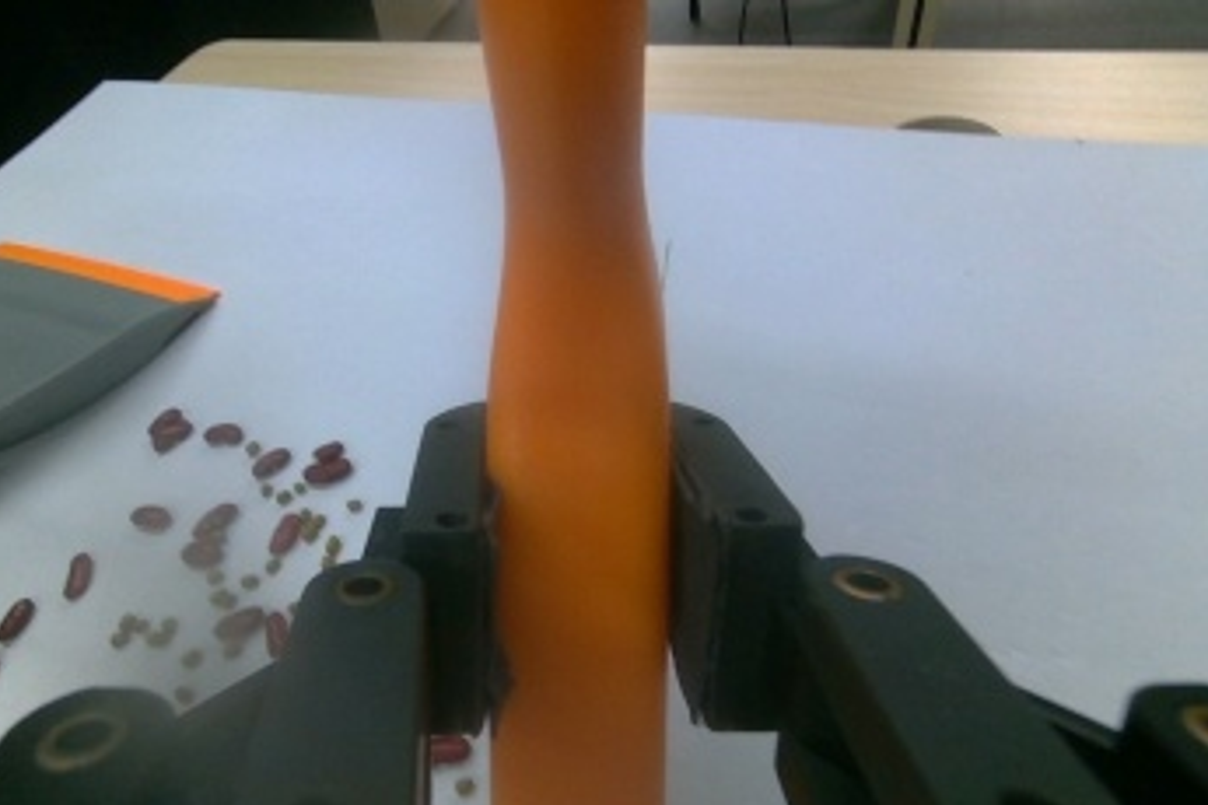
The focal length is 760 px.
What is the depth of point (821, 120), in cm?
36.9
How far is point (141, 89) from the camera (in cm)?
53.3
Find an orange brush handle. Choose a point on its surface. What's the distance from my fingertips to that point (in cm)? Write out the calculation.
Where the fingertips would meet: pixel (559, 463), depth ≈ 11.2 cm
Orange brush handle: pixel (579, 411), depth ≈ 8.2 cm
Forward = object depth - fingertip depth = 8.2 - 11.2 = -3.0 cm
Right of the fingertips ≈ 0.0 cm
Down from the fingertips ≈ -0.7 cm
Total distance = √(forward² + right² + down²) = √((-3.0)² + 0.0² + (-0.7)²) = 3.1 cm
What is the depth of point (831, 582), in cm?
6.9
